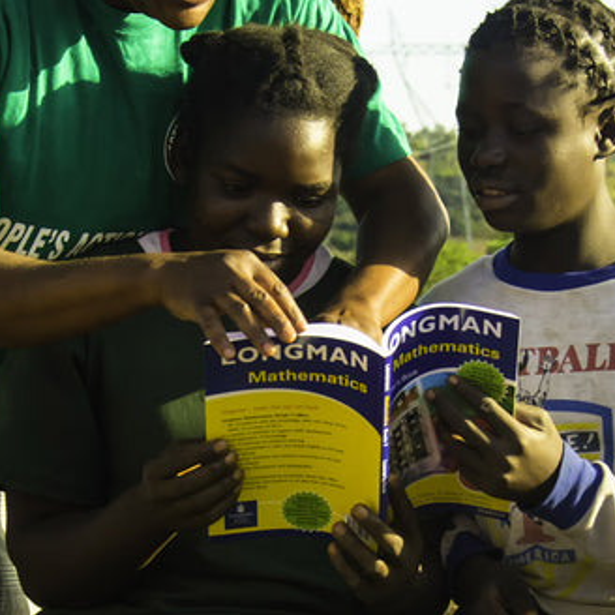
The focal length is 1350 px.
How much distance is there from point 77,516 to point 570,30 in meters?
1.27

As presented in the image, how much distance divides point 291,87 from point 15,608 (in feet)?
3.95

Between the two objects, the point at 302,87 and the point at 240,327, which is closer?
the point at 240,327

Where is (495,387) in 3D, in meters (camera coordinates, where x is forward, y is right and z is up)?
(2.02, 0.28, -0.12)

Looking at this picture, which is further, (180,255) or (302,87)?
(302,87)

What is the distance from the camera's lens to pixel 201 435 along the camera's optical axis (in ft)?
7.38

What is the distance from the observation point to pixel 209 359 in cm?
197

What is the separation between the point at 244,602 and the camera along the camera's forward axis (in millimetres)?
2195

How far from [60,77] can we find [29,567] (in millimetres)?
866

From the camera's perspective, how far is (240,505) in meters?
2.10

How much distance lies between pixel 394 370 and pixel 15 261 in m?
0.62

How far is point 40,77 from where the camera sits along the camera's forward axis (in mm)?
2381

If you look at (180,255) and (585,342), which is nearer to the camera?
(180,255)

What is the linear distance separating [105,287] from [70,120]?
1.76 ft

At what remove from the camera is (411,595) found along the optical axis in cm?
218

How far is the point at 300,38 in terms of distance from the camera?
2.48 meters

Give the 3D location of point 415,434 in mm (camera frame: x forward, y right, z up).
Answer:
(2161, 170, -200)

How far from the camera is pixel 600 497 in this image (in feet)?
6.91

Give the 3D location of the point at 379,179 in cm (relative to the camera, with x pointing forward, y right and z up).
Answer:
(270, 14, 26)

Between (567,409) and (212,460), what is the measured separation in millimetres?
686

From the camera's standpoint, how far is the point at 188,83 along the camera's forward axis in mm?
2542
